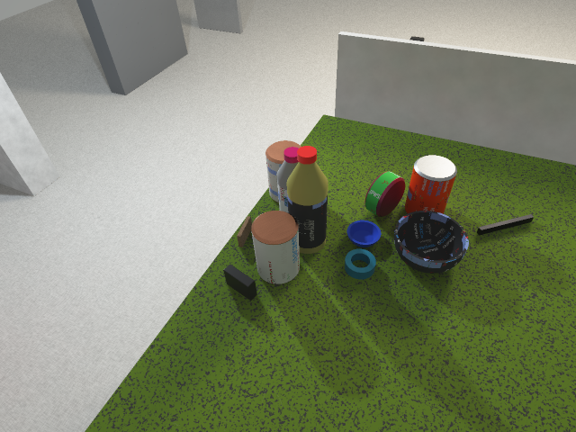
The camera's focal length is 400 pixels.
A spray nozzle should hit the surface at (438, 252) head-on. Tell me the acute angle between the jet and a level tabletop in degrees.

approximately 90 deg

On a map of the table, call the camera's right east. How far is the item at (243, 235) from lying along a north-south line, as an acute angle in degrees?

approximately 19 deg

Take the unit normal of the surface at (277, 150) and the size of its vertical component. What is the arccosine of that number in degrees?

approximately 0 deg

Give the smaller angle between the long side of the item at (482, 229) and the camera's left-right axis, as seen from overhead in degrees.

approximately 15 deg

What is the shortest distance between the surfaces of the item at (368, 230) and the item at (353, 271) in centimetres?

approximately 1.2 cm

